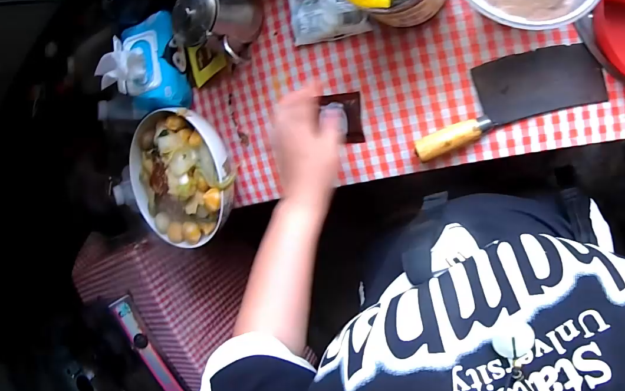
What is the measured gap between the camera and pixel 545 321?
16.9 centimetres

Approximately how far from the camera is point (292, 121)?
0.405 metres

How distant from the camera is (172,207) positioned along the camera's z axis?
0.550 metres

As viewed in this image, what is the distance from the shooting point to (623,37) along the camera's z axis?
275mm

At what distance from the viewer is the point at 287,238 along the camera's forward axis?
38.9 cm

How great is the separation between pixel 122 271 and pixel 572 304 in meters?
1.118

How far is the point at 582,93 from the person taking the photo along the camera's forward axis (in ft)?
1.141

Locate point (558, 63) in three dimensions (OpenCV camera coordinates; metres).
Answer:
(0.295, -0.173, 0.354)

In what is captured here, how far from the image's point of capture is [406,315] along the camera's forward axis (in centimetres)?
21.1

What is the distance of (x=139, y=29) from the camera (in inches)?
19.60

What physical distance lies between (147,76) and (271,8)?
8.47 inches

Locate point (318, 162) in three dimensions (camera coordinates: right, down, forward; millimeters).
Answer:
(7, -36, 400)

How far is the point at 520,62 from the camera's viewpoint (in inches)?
14.74

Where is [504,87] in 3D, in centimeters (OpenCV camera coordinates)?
(23.1, -13.8, 38.9)
